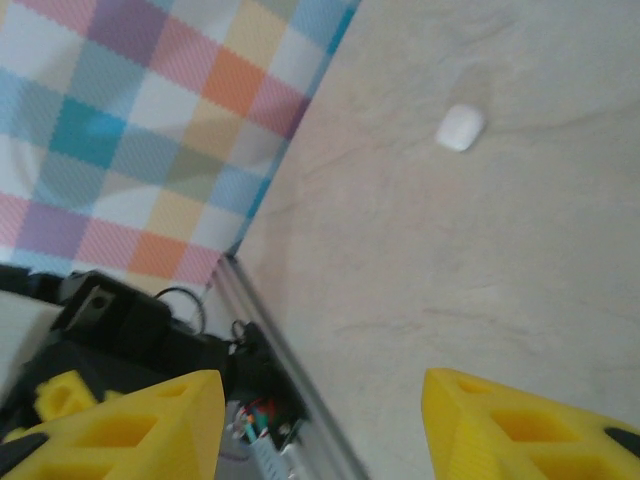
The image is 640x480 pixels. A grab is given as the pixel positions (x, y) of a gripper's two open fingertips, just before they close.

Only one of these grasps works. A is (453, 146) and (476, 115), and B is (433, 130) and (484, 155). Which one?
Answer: B

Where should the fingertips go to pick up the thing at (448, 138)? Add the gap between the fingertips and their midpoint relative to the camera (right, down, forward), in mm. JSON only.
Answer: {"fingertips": [[446, 157], [483, 103]], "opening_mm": 64, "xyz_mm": [156, -115, 409]}

